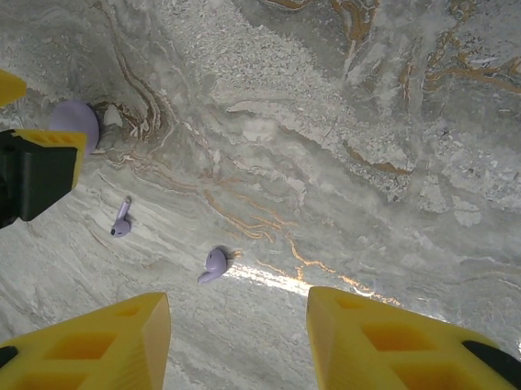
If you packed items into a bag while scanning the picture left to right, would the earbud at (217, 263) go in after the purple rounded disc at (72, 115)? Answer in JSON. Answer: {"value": "yes"}
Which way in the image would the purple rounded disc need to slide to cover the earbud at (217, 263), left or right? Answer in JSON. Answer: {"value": "right"}
